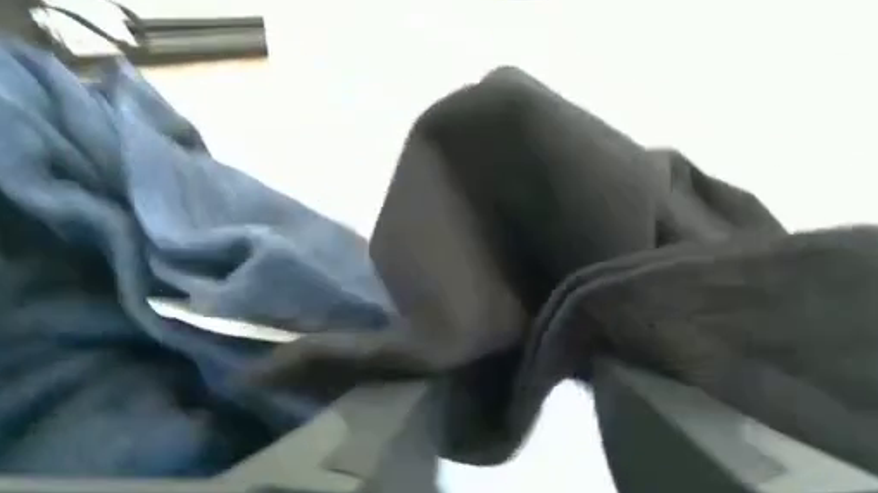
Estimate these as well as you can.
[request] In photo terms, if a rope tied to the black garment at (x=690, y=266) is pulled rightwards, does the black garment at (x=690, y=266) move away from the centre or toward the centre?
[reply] away from the centre
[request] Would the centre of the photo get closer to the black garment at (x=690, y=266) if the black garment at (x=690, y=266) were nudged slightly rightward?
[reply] no
